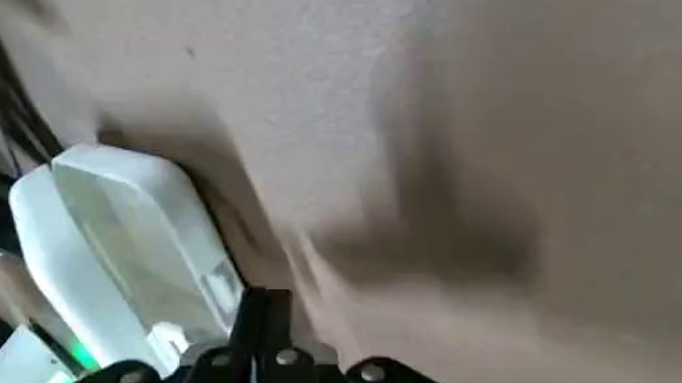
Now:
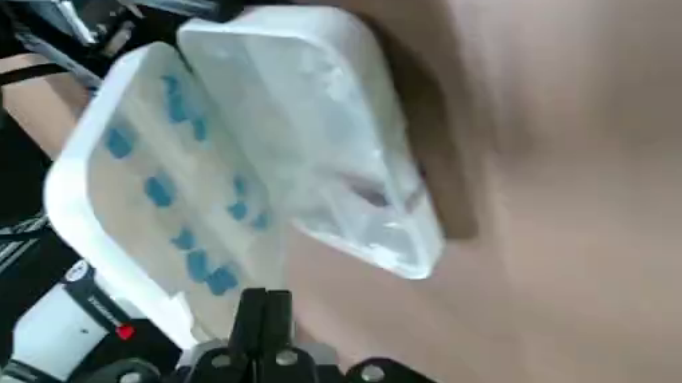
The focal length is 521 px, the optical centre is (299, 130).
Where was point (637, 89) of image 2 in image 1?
[350, 231]
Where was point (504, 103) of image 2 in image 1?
[284, 236]
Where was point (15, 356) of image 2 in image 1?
out of view
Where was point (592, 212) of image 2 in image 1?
[358, 321]
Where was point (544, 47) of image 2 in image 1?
[294, 198]
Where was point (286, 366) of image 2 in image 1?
on the gripper
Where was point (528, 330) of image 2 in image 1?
out of view
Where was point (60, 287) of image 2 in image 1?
out of view
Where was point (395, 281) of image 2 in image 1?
out of view
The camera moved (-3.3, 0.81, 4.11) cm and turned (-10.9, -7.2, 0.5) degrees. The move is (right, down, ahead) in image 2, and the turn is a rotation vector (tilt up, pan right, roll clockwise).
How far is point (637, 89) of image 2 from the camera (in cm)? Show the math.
In image 1: (350, 231)
Lens distortion: small
With the camera's turn undone = (350, 231) rotated by (10.9, 7.2, -0.5) degrees = (416, 131)
Parallax in x = 416 - 637 = -221 px
Pixels from centre = 416 - 299 = 117 px
Depth = (focal length * move right - pixels from centre * move ahead) / parallax = (521 * (-3.3) - 117 * 4.11) / (-221) = (-1719.3 - 480.87) / (-221) = -2200.17 / (-221) = 10.0 cm
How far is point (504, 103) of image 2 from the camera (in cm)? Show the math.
In image 1: (284, 236)
Lens distortion: small
With the camera's turn undone = (284, 236) rotated by (10.9, 7.2, -0.5) degrees = (350, 135)
Parallax in x = 350 - 504 = -154 px
Pixels from centre = 350 - 299 = 51 px
Depth = (focal length * move right - pixels from centre * move ahead) / parallax = (521 * (-3.3) - 51 * 4.11) / (-154) = (-1719.3 - 209.61) / (-154) = -1928.91 / (-154) = 12.5 cm
